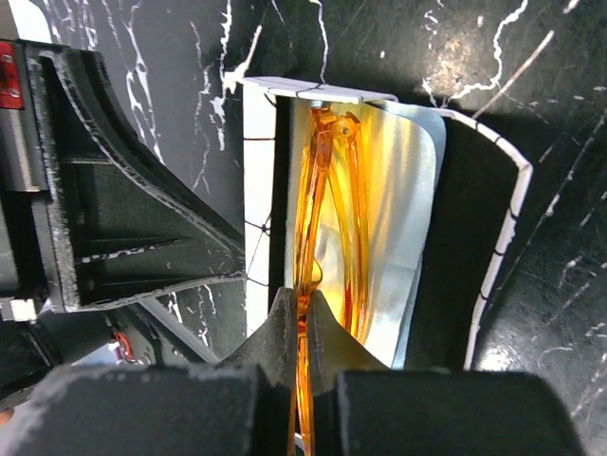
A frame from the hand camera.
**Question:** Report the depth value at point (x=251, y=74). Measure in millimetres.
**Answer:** 160 mm from the camera.

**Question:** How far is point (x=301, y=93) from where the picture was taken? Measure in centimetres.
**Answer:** Roughly 11.7 cm.

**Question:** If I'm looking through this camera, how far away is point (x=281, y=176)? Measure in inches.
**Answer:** Looks like 5.4 in.

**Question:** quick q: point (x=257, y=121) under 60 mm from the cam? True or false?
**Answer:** False

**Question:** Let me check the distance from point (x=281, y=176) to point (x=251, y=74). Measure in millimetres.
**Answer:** Best guess: 55 mm.

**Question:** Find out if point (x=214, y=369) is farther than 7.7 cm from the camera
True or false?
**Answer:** False

